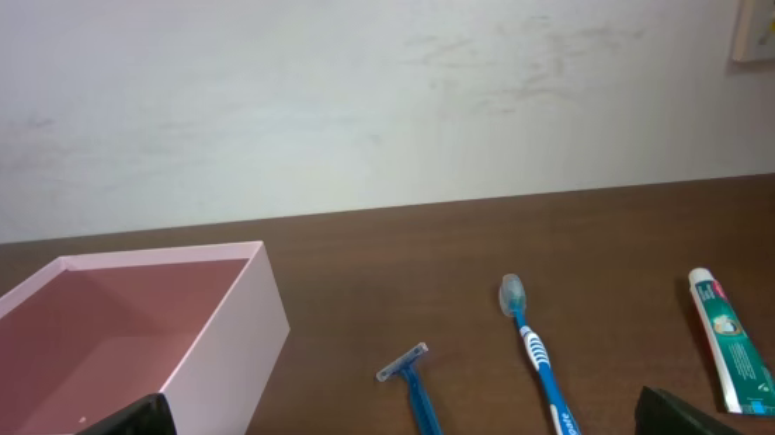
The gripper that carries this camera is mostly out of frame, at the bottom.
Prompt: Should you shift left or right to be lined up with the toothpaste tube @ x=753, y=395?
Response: right

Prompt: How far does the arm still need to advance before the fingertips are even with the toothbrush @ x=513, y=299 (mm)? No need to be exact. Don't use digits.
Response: two hundred sixty-two millimetres

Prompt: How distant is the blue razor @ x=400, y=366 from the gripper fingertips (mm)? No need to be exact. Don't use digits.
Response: two hundred fifty-seven millimetres

